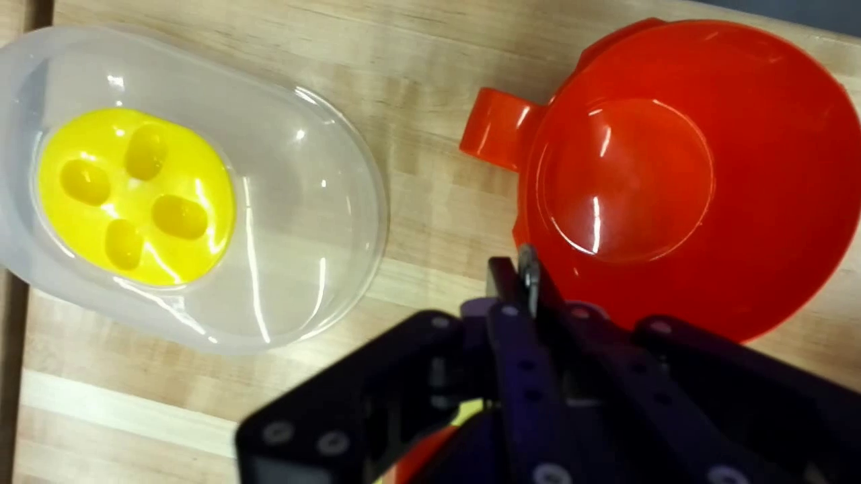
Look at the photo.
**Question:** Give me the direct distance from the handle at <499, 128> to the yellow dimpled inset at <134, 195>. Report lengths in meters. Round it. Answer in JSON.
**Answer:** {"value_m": 0.18}

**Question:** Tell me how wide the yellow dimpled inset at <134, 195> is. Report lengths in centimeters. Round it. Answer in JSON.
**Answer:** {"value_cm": 11}

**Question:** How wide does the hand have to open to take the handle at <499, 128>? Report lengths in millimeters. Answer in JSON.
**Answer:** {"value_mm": 28}

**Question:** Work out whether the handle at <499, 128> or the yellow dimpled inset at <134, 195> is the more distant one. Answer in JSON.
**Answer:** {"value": "yellow dimpled inset"}

